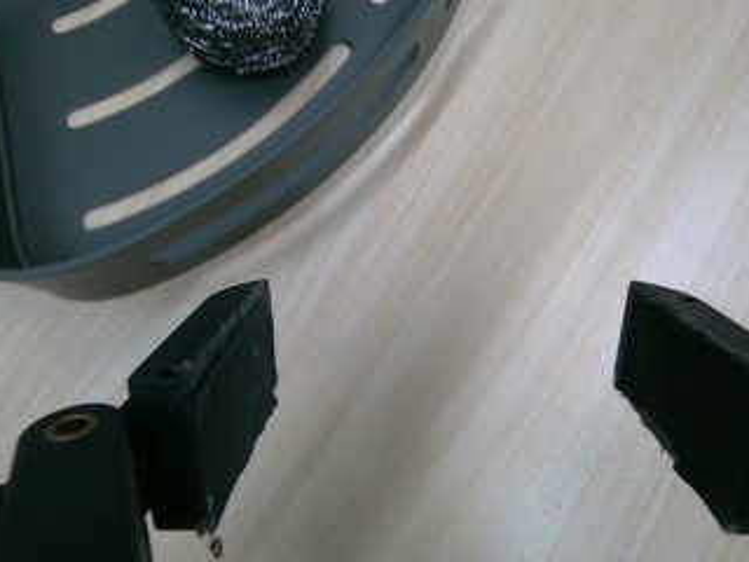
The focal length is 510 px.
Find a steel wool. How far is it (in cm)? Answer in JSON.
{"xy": [239, 29], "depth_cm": 16.6}
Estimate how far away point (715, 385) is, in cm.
7.6
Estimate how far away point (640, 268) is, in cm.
18.5
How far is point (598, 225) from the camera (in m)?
0.188
